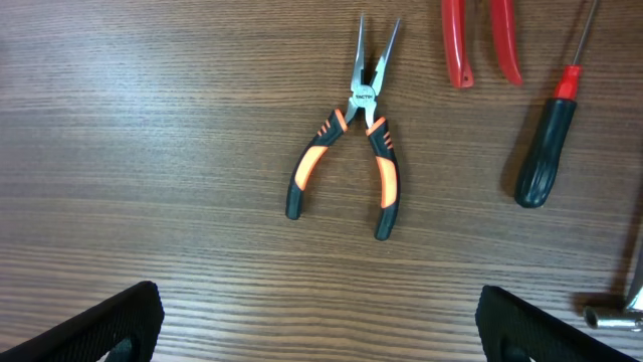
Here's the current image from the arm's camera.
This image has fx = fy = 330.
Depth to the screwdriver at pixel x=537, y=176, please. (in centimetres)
Approx. 21.8 centimeters.
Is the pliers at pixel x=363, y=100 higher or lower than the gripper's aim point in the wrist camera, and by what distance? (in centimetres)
Up: 2.6 centimeters.
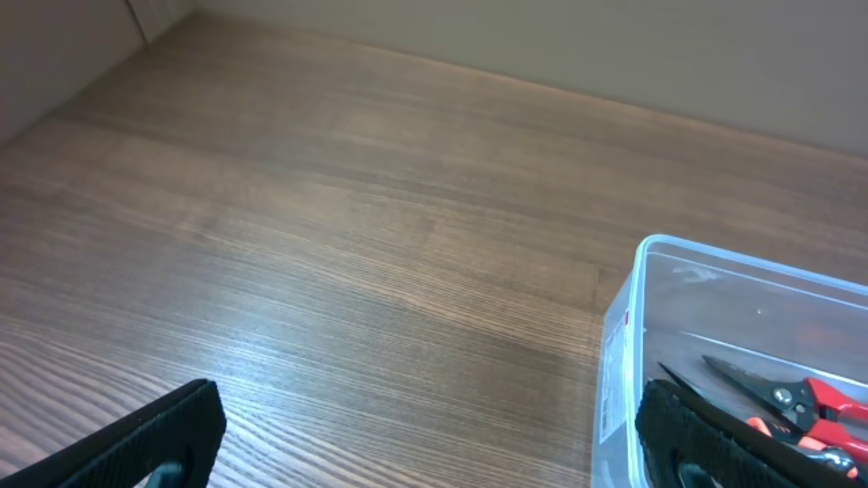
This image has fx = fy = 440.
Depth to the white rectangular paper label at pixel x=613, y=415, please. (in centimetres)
Approx. 27.6 centimeters.
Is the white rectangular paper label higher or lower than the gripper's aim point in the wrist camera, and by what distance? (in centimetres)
Down: 14.5 centimeters.
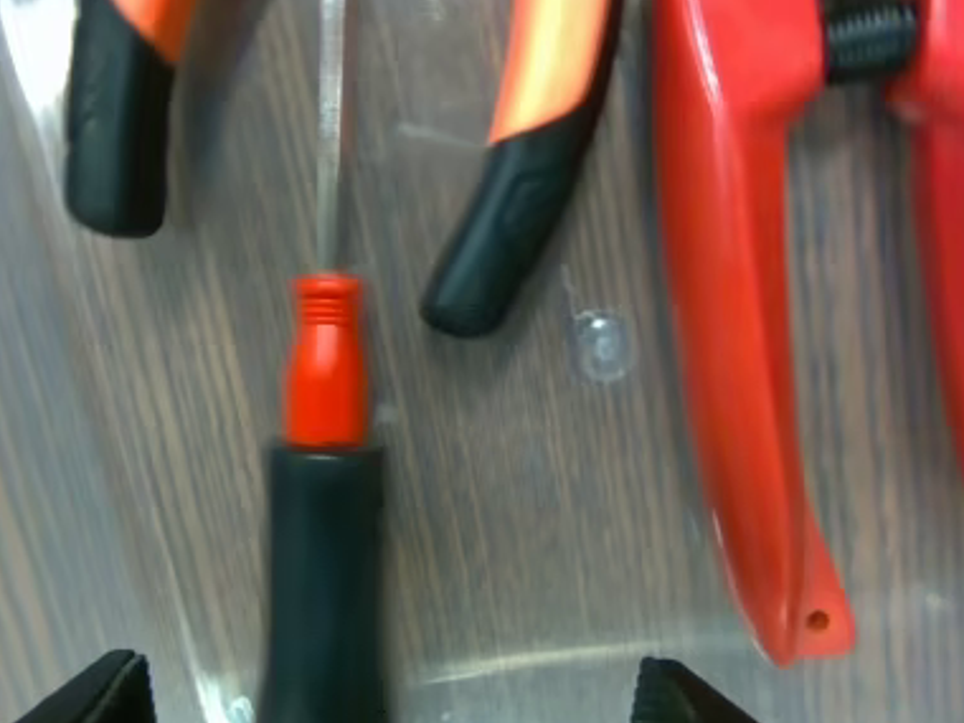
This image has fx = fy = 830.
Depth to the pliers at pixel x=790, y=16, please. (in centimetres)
Approx. 9.8 centimeters.
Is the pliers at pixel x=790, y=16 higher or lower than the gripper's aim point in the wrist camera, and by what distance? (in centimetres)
Up: 7.2 centimeters.
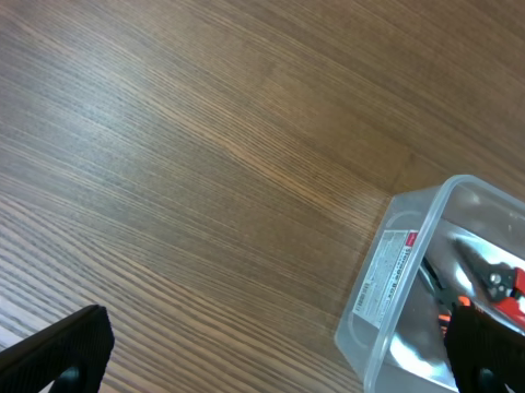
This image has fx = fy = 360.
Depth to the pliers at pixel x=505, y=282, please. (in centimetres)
Approx. 37.1 centimeters.
